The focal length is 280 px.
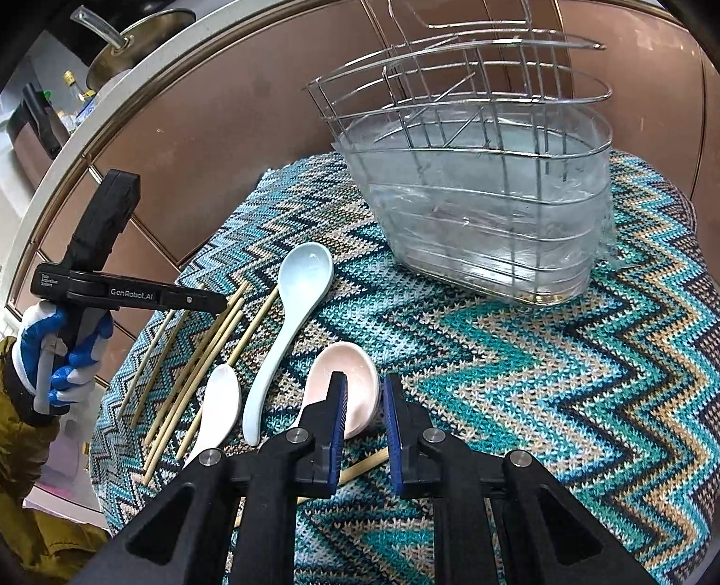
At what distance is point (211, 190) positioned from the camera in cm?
45.2

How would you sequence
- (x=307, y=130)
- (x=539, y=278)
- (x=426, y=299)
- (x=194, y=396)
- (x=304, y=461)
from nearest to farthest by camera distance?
(x=304, y=461) → (x=539, y=278) → (x=426, y=299) → (x=194, y=396) → (x=307, y=130)

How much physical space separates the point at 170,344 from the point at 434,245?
0.940ft

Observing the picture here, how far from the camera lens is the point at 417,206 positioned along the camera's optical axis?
13.3 cm

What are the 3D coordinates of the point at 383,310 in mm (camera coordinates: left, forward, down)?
(-15, 179, 11)

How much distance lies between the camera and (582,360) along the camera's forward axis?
108mm

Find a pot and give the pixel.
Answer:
(127, 49)

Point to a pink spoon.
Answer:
(353, 390)

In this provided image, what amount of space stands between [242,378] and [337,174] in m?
0.265

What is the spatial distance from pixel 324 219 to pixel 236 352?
0.506ft

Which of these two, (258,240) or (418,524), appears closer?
(418,524)

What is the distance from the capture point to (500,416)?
11.2cm

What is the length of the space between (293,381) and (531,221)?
15.8cm

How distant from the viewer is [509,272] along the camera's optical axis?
12.6 cm

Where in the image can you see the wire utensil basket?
(487, 188)

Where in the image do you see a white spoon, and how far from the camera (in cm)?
(218, 409), 16.7 cm

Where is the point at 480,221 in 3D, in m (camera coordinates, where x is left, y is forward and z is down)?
(-0.052, 0.113, -0.031)

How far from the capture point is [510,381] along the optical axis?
120mm

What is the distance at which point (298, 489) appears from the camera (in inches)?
2.37

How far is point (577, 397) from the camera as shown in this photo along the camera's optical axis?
99 millimetres

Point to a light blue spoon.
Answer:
(289, 326)
